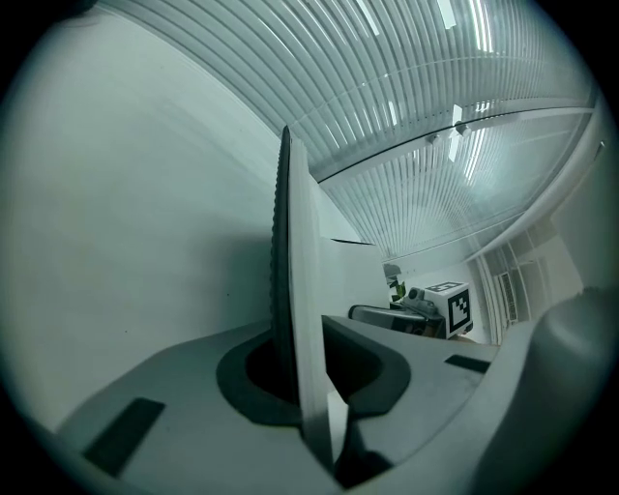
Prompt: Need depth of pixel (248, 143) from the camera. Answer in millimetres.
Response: Approx. 166 millimetres.

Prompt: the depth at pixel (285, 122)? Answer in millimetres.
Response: Approx. 246 millimetres.

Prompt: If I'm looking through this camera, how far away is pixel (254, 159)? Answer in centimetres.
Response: Approx. 17.1 centimetres.

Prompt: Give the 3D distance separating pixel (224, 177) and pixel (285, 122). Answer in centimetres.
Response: Approx. 22.9 centimetres.

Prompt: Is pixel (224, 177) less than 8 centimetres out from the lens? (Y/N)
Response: N.

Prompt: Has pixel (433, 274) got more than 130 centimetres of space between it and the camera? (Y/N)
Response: Y.

